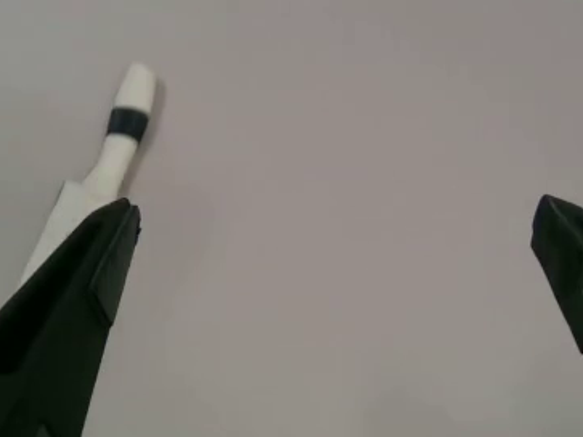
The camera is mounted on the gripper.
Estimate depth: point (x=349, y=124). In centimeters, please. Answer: 38.3 centimetres.
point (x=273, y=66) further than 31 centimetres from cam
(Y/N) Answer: Y.
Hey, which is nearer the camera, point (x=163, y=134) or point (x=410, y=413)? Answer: Point (x=410, y=413).
